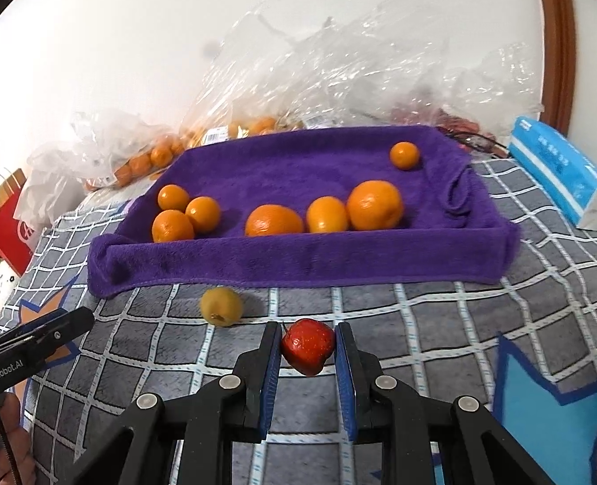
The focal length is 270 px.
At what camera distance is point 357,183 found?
0.865 ft

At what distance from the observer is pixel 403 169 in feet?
0.91

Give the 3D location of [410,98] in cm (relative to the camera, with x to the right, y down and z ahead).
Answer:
(13.9, -18.5, 29.2)

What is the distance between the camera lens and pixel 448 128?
31.6 cm

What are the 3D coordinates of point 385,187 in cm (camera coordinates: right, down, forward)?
(6.2, -4.1, 18.9)

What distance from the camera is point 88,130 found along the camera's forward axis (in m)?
0.29

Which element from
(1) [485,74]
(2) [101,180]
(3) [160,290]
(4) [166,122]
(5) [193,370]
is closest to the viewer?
(5) [193,370]

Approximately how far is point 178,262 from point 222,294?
5.5 cm

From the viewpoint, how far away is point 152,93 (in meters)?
0.44

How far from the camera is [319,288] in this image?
0.18m

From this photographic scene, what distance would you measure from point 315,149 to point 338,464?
315 mm

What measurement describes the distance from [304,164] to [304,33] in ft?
0.85

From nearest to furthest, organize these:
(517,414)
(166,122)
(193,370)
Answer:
(517,414)
(193,370)
(166,122)

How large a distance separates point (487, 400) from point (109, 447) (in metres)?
0.16

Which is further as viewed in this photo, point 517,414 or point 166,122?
point 166,122

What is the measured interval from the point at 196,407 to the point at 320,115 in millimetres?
354

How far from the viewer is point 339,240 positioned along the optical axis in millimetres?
164

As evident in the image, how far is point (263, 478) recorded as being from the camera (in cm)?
9.2

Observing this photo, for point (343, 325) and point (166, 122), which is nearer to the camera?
point (343, 325)

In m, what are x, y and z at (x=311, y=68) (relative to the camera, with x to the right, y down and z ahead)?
(0.017, -0.252, 0.336)

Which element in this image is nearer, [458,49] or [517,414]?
[517,414]

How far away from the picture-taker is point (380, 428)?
59mm

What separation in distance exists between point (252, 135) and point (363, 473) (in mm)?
397
